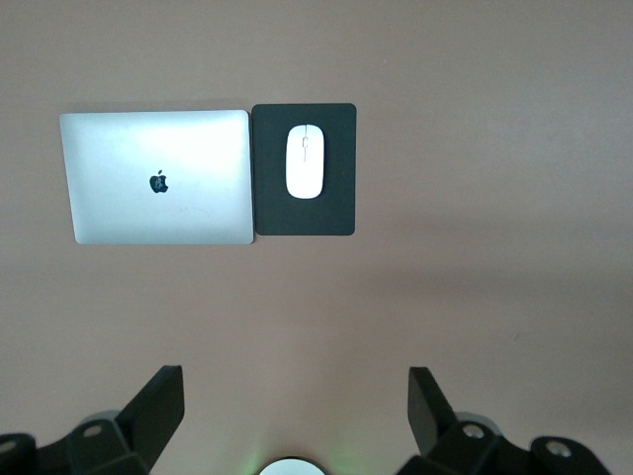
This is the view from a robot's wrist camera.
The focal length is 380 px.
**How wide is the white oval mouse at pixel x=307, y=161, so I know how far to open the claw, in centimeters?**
6 cm

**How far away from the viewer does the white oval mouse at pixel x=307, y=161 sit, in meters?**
Somewhere near 0.60 m.

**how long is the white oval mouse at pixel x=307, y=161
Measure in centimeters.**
around 11 cm

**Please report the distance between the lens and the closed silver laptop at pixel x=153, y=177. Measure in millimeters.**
Close to 617 mm.

